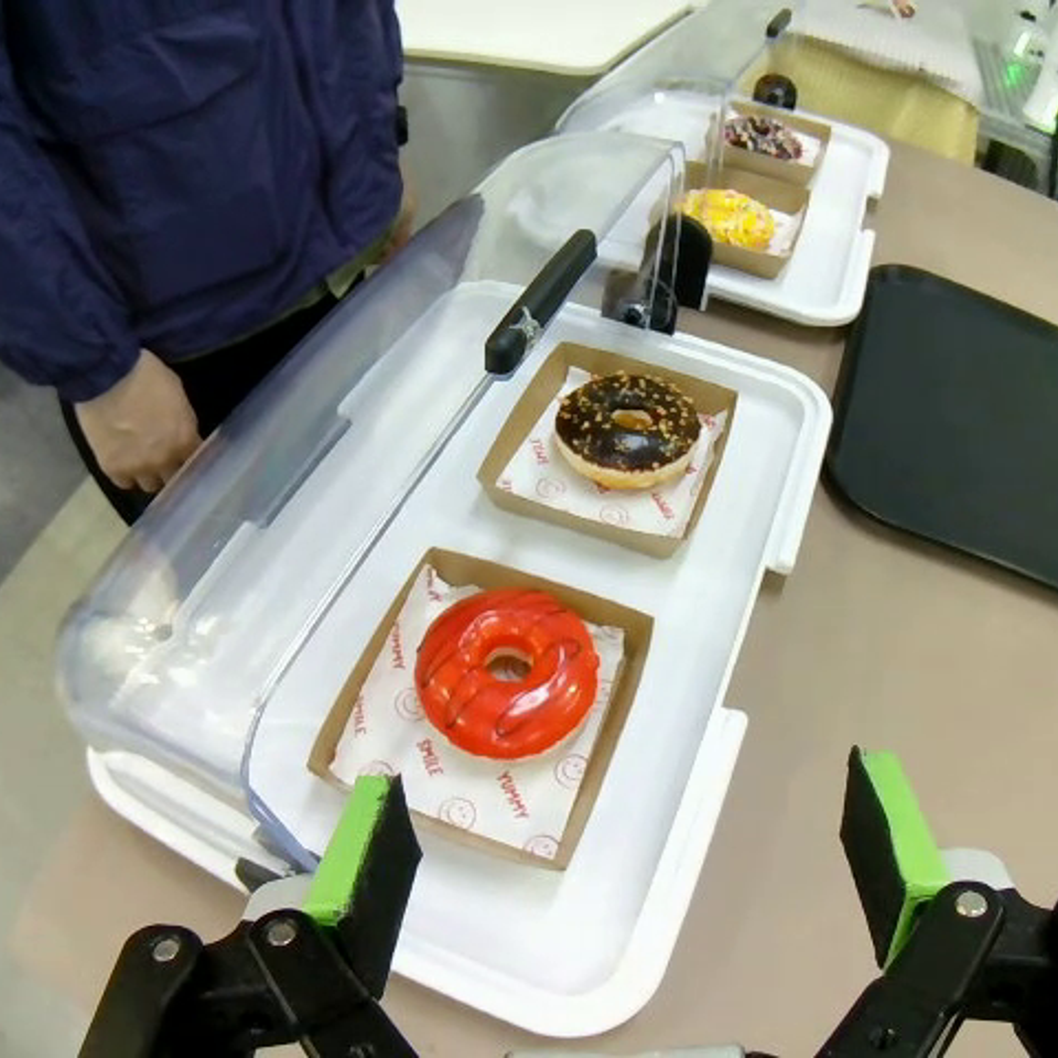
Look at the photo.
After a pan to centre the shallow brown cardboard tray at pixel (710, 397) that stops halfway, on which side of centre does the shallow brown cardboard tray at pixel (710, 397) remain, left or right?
right
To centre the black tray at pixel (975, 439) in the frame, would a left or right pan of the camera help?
right
